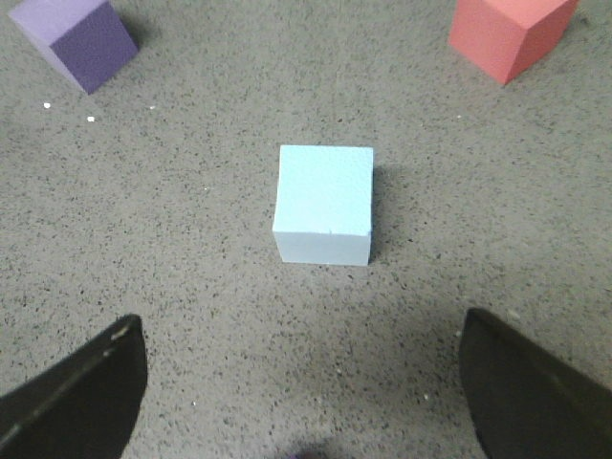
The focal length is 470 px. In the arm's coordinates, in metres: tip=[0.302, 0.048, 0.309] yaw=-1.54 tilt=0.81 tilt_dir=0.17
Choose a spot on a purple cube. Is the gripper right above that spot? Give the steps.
Purple cube: at (79, 35)
Going straight down, the gripper lands at: (359, 403)
Error right in the picture: about -0.197 m
Error up in the picture: about 0.267 m
Picture right, in the arm's axes = (cos(yaw), sin(yaw)) = (cos(-1.54), sin(-1.54)) = (0.031, -1.000)
Picture up, in the arm's axes = (-sin(yaw), cos(yaw)) = (1.000, 0.031)
Move = error right * picture right + error up * picture up = -0.197 * (0.031, -1.000) + 0.267 * (1.000, 0.031) = (0.261, 0.205) m
Target = tip + move = (0.302, 0.048) + (0.261, 0.205) = (0.563, 0.253) m
Length of the move = sqrt(0.261^2 + 0.205^2) = 0.332 m
Lined up (within 0.02 m)? 0.332 >= 0.02, so no
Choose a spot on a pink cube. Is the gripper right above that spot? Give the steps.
Pink cube: at (502, 35)
Going straight down, the gripper lands at: (359, 403)
Error right in the picture: about 0.119 m
Error up in the picture: about 0.241 m
Picture right, in the arm's axes = (cos(yaw), sin(yaw)) = (cos(-1.54), sin(-1.54)) = (0.031, -1.000)
Picture up, in the arm's axes = (-sin(yaw), cos(yaw)) = (1.000, 0.031)
Move = error right * picture right + error up * picture up = 0.119 * (0.031, -1.000) + 0.241 * (1.000, 0.031) = (0.245, -0.112) m
Target = tip + move = (0.302, 0.048) + (0.245, -0.112) = (0.547, -0.064) m
Length of the move = sqrt(0.245^2 + (-0.112)^2) = 0.269 m
Lined up (within 0.02 m)? 0.269 >= 0.02, so no
